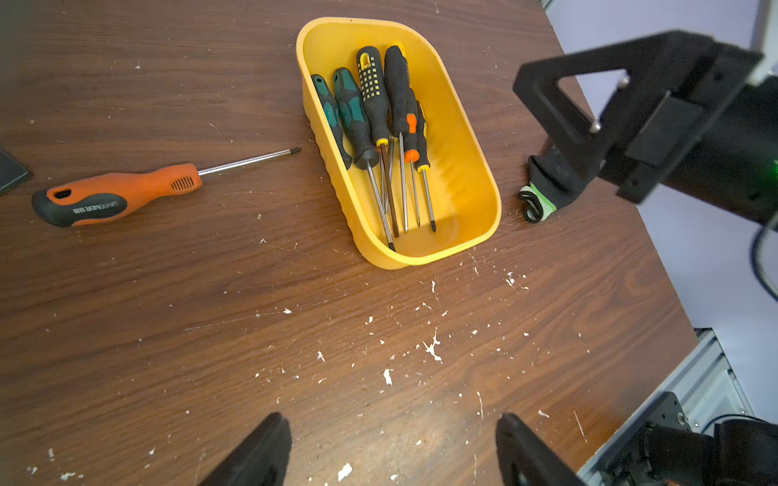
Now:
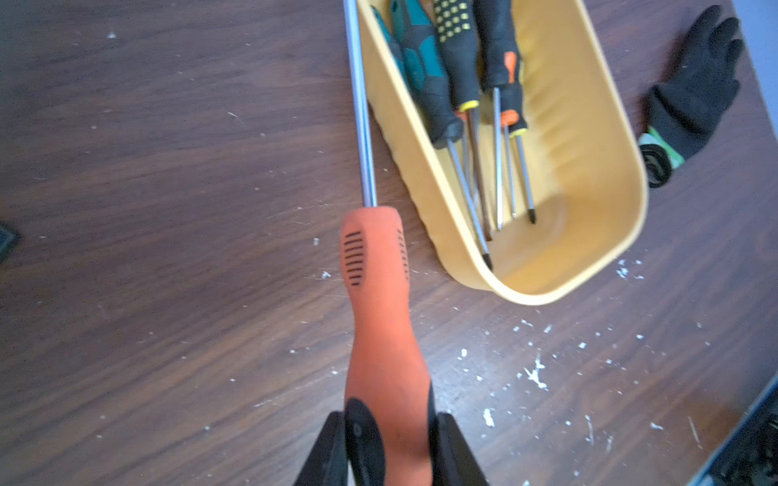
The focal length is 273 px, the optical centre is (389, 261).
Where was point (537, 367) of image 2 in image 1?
[434, 342]
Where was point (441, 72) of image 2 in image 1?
[363, 118]
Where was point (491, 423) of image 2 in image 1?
[390, 381]
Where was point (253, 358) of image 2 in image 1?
[192, 292]
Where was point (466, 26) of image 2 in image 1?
[378, 92]
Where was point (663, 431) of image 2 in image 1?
[550, 420]
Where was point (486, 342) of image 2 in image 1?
[391, 314]
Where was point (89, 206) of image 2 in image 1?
[91, 164]
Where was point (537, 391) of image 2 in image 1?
[432, 362]
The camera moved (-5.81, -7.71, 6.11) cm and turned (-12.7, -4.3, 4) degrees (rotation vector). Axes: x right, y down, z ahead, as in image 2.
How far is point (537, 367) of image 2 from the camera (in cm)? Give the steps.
In image 1: (434, 342)
Lens distortion: small, but non-square pixels can throw off triangulation
Estimated depth ≈ 24.6 cm
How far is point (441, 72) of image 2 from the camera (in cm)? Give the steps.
In image 1: (363, 118)
Lens distortion: small, but non-square pixels can throw off triangulation
Estimated depth ≈ 19.9 cm
